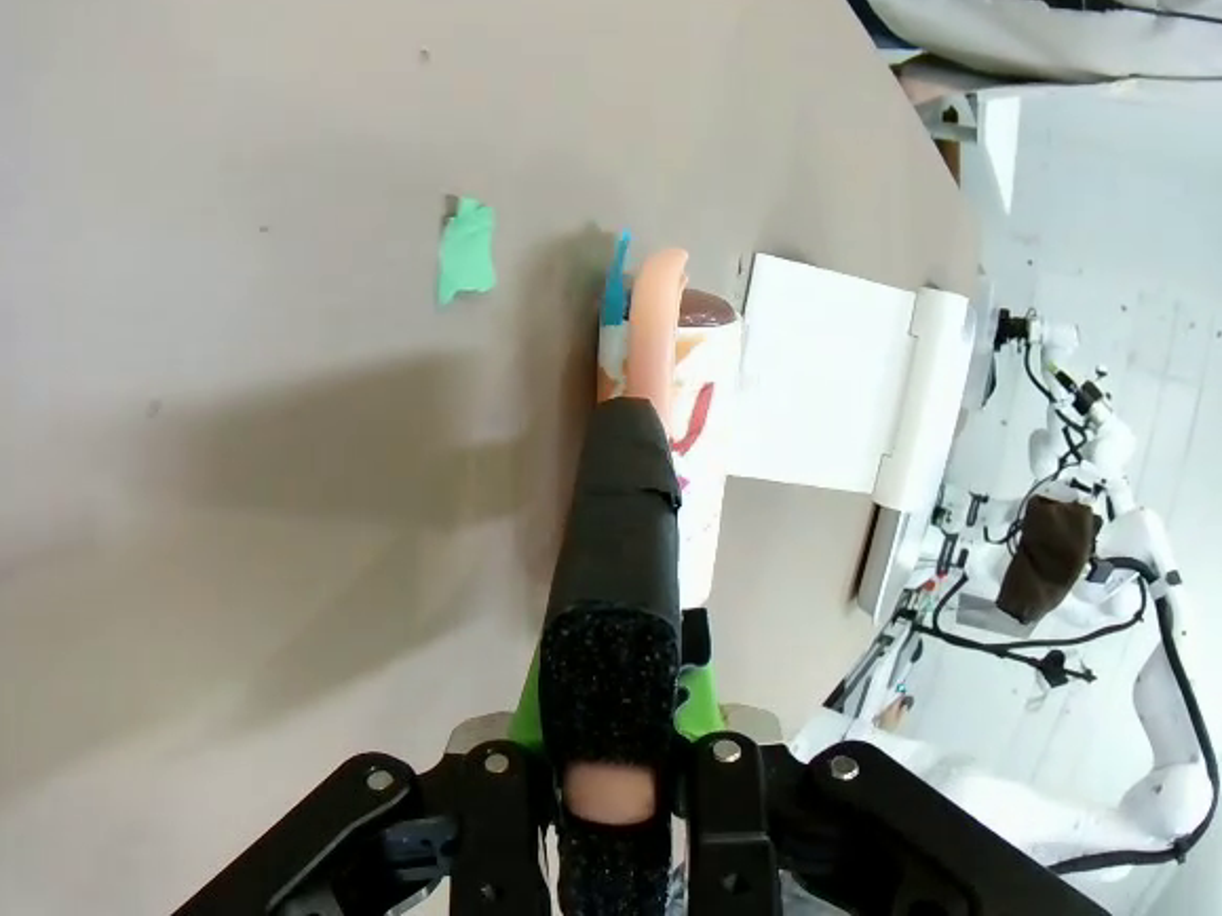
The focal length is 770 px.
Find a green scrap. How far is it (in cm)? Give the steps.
Position in the image: (465, 252)
Endpoints: (466, 197), (466, 294)
Span in pixels = 294 − 197 = 97 px
True span ≈ 2.5 cm
Depth = focal length × true span / span in pixels = 770 × 2.5 / 97 = 19.8 cm
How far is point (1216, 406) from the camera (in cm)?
254.0
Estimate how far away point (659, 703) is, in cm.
9.7
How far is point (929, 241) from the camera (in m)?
0.660
